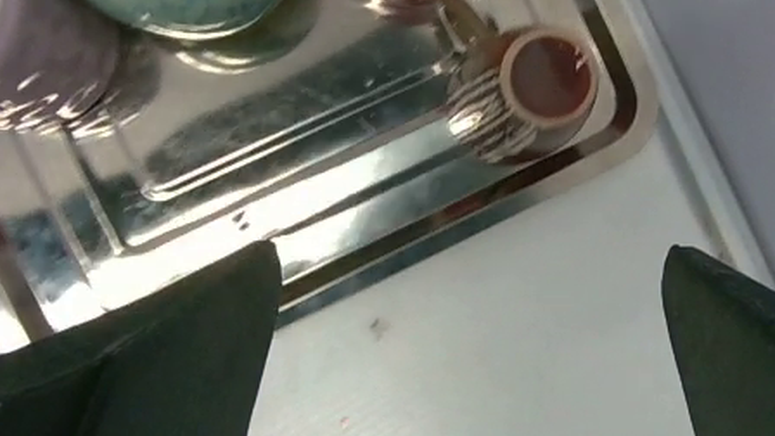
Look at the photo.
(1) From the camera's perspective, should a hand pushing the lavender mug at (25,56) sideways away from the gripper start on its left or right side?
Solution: right
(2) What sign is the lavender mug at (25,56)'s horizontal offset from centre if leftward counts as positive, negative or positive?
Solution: positive
